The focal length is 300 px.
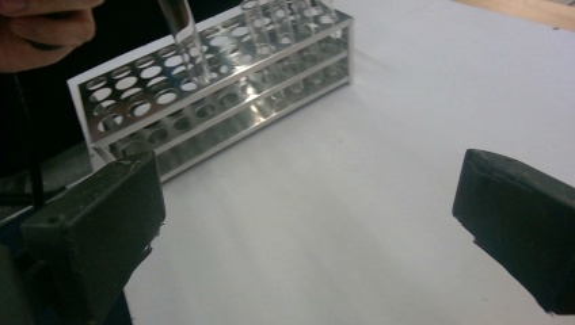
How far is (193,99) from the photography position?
0.234 m

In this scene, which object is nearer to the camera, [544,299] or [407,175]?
[544,299]

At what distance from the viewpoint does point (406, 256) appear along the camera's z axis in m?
0.195

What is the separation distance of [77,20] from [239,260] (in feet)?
0.674

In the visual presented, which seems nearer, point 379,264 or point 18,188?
point 379,264

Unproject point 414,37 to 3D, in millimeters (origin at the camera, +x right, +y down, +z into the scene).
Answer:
(156, -154, 357)

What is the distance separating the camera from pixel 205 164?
27.9cm

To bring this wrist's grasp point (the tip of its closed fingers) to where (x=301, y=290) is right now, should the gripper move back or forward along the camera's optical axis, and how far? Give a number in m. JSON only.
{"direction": "forward", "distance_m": 0.080}

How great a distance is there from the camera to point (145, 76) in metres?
0.258

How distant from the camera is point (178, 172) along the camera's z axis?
10.92 inches

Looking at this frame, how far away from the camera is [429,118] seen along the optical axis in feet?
0.884

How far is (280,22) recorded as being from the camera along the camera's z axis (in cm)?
28.2

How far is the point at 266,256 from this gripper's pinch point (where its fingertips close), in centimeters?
11.7

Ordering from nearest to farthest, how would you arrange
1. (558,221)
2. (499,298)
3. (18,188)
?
(558,221), (499,298), (18,188)

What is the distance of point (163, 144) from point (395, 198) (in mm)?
191

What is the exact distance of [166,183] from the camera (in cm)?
27.3

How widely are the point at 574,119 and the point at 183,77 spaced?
32.7 cm

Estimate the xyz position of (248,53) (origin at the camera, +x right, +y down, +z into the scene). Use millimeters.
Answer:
(-33, -96, 256)

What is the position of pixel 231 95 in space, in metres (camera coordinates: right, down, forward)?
(-0.050, -0.061, 0.266)

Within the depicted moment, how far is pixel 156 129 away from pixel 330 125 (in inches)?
6.24

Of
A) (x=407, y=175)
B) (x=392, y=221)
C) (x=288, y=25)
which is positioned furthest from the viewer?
(x=288, y=25)

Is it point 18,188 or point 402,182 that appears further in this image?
point 18,188

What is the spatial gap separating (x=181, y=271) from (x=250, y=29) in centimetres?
22.4

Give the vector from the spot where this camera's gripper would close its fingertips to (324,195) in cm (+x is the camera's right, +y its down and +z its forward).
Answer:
(2.2, 1.8, 12.3)

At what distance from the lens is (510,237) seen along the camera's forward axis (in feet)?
0.233

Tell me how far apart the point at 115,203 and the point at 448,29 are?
41.5 centimetres

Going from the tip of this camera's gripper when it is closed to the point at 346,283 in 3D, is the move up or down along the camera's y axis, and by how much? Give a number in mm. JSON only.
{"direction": "down", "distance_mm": 70}
